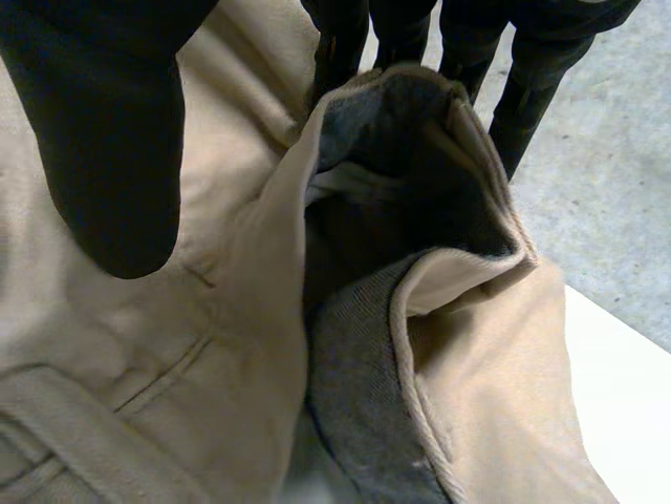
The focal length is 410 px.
Input: How far back from the lens is point (658, 212)?
Output: 455 mm
Input: For the log: distance between point (579, 112) and point (578, 218)?
Output: 122 mm
Input: Between point (580, 277) and point (620, 247), how far is it?
Output: 55 mm
Input: How far into the scene is point (580, 277), counting from the camera?
Output: 501 mm
